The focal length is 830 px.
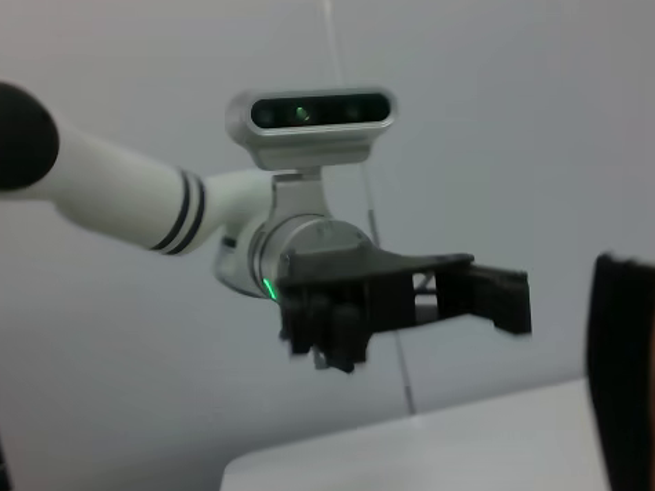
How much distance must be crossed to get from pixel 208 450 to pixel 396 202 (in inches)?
12.18

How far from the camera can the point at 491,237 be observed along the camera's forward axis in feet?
2.74

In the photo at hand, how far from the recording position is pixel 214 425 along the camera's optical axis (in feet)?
2.76

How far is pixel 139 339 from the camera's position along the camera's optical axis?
2.732 feet

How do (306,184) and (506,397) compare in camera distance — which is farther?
(506,397)

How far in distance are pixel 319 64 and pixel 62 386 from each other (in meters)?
0.40

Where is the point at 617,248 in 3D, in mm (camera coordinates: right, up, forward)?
(295, -4, 843)

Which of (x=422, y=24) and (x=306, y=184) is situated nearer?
(x=306, y=184)

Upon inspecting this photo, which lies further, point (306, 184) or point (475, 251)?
point (475, 251)

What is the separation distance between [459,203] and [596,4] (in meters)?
0.24

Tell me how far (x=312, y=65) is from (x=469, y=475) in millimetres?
407

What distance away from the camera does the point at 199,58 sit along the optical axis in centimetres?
80.2

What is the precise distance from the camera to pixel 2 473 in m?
2.17

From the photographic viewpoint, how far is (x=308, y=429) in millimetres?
844

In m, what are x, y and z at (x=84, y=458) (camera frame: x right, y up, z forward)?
(-0.238, -0.210, 0.844)

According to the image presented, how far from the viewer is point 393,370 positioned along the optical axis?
84.4 cm

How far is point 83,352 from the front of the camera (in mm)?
834

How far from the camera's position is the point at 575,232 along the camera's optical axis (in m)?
0.84

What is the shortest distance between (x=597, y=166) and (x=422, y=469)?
14.19 inches

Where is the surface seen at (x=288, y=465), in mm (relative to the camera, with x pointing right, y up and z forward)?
(-34, -198, 759)

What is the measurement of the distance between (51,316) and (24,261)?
0.06 m
